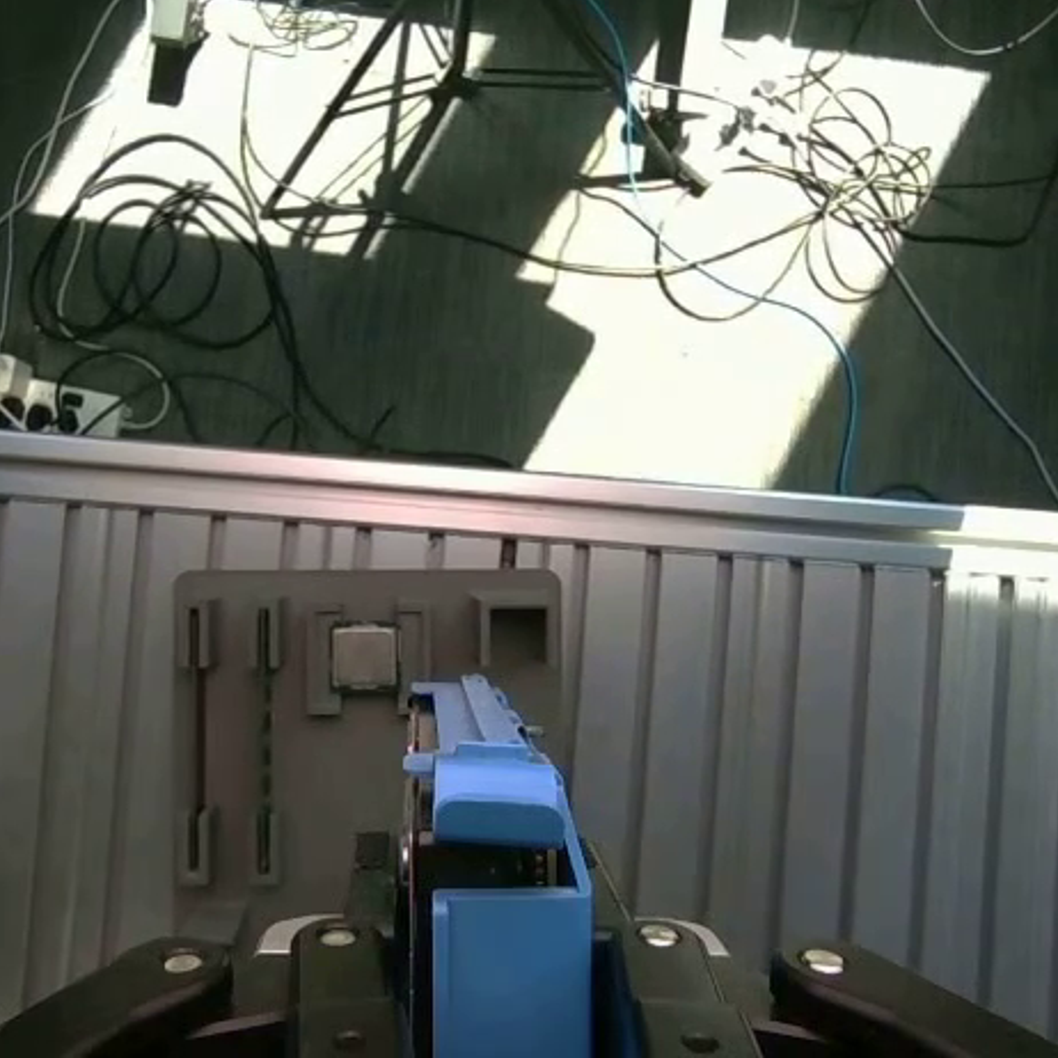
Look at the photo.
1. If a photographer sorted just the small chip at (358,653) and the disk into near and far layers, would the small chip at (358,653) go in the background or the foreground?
The background
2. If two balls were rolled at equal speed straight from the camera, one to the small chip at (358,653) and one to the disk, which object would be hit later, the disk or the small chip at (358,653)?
The small chip
